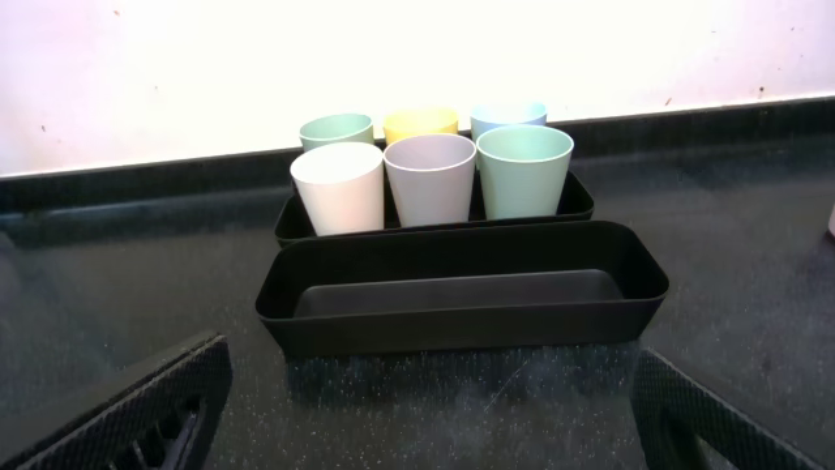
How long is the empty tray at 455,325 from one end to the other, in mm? 267
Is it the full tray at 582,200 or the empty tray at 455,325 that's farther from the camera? full tray
